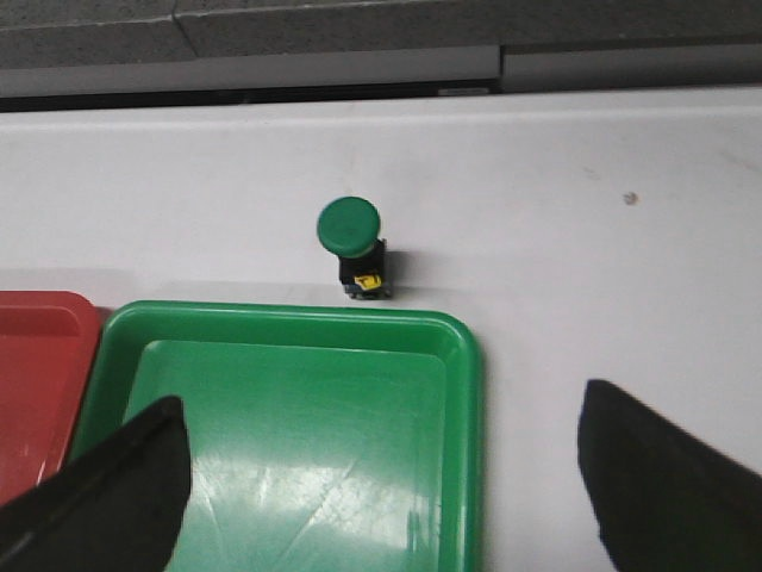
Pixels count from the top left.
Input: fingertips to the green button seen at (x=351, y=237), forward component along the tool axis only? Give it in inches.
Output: Approx. 8.8 inches
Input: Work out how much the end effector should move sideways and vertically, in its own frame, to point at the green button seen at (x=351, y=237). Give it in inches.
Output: Left 0.8 inches, down 1.1 inches
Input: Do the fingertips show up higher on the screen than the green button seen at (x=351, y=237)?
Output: No
